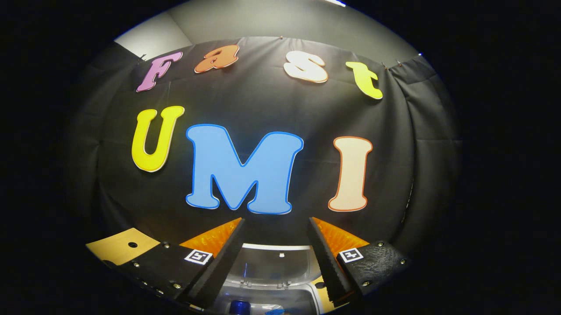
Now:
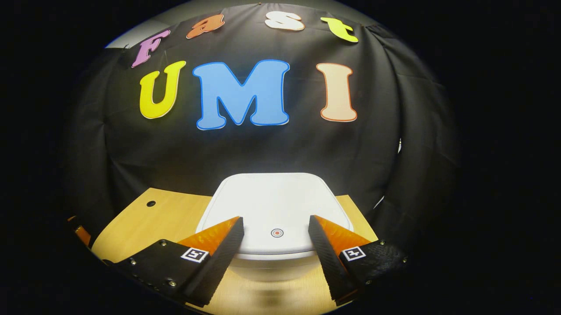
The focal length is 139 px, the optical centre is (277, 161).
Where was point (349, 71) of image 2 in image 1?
[370, 146]
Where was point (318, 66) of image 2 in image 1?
[336, 142]
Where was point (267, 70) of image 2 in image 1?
[275, 147]
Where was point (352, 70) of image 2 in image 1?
[372, 144]
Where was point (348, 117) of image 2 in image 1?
[357, 205]
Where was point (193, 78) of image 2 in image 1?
[187, 141]
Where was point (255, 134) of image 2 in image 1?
[251, 222]
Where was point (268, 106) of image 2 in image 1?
[270, 195]
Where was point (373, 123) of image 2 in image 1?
[382, 205]
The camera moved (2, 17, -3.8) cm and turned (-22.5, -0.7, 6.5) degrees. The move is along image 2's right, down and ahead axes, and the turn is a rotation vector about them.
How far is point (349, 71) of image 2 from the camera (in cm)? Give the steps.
Match in image 1: (370, 146)
Lens distortion: too large to triangulate
Depth by eye ≈ 40.0 cm
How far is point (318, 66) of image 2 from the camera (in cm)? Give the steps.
Match in image 1: (336, 142)
Lens distortion: too large to triangulate
Depth by eye ≈ 39.6 cm
